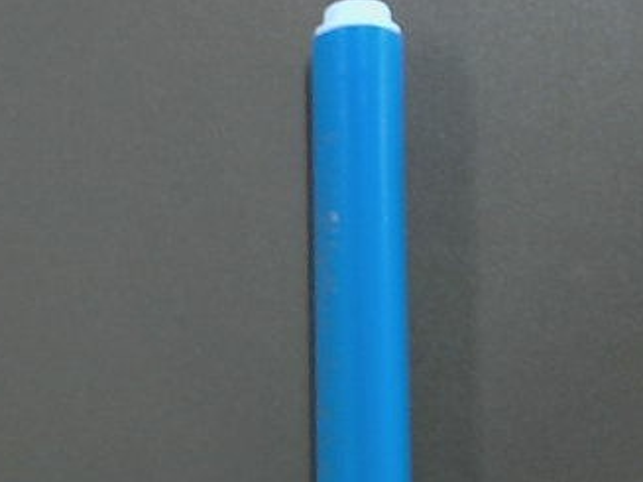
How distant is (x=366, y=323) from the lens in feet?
0.480

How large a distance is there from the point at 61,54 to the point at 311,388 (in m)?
0.077

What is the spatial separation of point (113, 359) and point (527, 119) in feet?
0.281

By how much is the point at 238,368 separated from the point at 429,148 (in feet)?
0.170

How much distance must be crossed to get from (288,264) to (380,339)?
0.025 metres

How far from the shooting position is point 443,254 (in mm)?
161

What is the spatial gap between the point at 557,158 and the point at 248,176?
0.055 meters

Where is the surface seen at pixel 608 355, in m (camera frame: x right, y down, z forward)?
(0.049, 0.019, 0.159)

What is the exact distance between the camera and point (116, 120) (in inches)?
6.55

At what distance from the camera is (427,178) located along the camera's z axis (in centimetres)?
16.2

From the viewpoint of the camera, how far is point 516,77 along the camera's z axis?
162 millimetres

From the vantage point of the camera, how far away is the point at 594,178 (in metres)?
0.160

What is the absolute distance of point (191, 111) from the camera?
166 mm

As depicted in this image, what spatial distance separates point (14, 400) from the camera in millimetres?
165

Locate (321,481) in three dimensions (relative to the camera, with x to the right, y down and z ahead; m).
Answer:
(0.000, 0.039, 0.151)

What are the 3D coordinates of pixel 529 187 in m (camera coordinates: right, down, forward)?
(0.037, -0.009, 0.161)

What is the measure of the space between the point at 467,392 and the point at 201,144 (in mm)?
64

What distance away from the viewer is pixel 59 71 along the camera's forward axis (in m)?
0.167
